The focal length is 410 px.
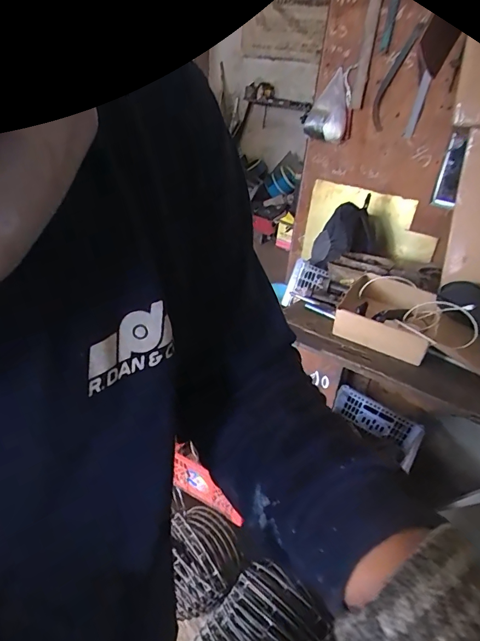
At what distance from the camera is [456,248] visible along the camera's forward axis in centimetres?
98.3

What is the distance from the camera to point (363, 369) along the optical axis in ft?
2.81

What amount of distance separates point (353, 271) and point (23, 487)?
4.247ft

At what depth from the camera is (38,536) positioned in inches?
7.04

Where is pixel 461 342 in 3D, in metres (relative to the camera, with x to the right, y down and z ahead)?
(0.478, 0.048, 0.887)

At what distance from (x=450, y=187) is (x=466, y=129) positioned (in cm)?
60.4

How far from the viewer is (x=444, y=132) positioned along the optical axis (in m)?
1.41

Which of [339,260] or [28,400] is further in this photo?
[339,260]

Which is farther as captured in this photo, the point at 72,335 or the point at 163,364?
the point at 163,364

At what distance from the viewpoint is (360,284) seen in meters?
1.10

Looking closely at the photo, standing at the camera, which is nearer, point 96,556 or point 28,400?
point 28,400

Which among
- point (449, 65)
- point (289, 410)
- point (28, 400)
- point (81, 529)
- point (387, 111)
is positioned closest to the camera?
point (28, 400)

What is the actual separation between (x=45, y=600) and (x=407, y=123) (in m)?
1.73

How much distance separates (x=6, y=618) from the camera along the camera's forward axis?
0.572ft

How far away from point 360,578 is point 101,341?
0.14 meters

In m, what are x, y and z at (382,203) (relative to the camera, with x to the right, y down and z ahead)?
(0.611, -0.499, 1.756)

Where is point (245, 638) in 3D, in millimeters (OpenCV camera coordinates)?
(13, 727, 939)

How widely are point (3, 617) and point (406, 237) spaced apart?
1779 millimetres

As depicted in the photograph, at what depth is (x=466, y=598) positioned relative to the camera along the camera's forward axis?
0.15 m

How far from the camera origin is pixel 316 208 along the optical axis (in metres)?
1.87

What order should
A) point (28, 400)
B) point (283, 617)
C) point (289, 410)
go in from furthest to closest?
point (283, 617)
point (289, 410)
point (28, 400)

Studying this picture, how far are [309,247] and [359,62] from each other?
69.9 cm

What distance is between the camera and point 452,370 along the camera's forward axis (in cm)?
90.9
